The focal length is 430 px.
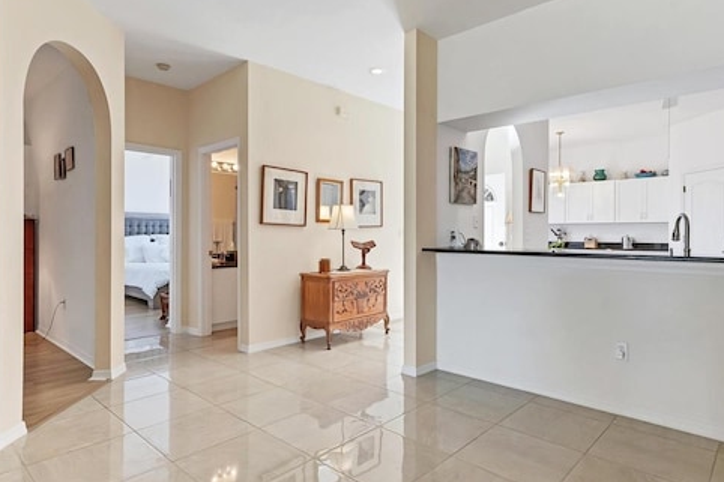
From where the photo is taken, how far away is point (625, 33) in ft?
9.05

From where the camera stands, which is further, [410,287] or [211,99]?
[211,99]

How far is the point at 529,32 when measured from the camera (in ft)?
10.5

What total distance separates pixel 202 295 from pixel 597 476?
433 cm

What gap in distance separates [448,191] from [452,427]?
2077mm

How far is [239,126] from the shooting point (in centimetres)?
442

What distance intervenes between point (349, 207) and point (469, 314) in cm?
183

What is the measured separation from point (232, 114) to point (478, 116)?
2549 mm

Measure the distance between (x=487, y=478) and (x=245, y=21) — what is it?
362cm

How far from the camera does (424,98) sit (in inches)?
145

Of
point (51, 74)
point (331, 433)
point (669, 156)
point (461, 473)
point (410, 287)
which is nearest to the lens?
point (461, 473)

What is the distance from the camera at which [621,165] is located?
7.54m

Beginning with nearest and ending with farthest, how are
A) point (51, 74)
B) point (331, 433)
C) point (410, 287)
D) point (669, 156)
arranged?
point (331, 433) < point (410, 287) < point (51, 74) < point (669, 156)

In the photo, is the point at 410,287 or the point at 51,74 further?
the point at 51,74

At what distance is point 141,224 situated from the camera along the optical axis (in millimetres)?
8832

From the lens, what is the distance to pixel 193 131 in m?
5.08

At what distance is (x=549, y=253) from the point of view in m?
3.16

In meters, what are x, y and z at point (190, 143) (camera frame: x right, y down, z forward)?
(-2.05, -1.16, 5.13)

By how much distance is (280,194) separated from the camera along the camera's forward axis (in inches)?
180

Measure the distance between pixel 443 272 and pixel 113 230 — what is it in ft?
9.20

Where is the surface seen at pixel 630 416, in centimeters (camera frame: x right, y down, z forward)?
(175, 115, 276)

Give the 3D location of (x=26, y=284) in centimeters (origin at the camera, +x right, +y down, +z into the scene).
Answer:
(-391, 51, 506)

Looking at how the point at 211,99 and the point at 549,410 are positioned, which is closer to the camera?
the point at 549,410
